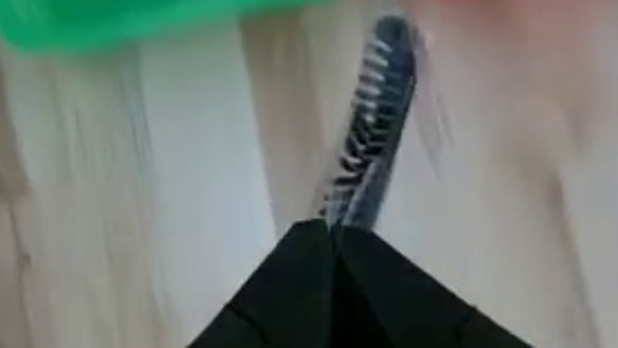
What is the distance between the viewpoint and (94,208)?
277mm

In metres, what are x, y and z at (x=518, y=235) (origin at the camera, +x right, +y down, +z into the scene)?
(0.090, 0.026, 0.322)

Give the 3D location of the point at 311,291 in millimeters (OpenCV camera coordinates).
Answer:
(0, 13, 81)

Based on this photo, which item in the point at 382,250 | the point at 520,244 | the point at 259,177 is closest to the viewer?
the point at 382,250

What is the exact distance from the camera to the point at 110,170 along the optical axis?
28.0 cm

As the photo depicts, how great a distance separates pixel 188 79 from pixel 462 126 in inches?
4.78

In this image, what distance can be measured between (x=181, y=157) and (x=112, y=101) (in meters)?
0.035

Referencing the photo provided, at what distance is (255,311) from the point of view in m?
0.075

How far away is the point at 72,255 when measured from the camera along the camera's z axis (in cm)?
27.2

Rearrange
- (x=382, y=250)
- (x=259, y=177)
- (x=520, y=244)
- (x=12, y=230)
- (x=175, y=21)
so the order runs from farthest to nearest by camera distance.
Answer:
(x=520, y=244) → (x=259, y=177) → (x=12, y=230) → (x=175, y=21) → (x=382, y=250)

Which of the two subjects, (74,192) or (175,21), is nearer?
(175,21)

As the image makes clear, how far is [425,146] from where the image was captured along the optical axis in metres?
0.316

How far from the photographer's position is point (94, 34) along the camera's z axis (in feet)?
0.763

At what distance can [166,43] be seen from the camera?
29.2 cm

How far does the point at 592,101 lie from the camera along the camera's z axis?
34.0 centimetres

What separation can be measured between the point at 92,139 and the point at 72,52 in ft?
0.119

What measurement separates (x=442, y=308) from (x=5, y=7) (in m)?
0.191

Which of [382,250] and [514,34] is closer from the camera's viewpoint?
[382,250]

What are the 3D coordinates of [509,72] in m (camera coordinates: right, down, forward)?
(0.090, -0.046, 0.331)

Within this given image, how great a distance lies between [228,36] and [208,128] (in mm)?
40

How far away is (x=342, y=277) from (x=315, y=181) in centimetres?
21.3

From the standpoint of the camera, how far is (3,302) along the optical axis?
264 mm
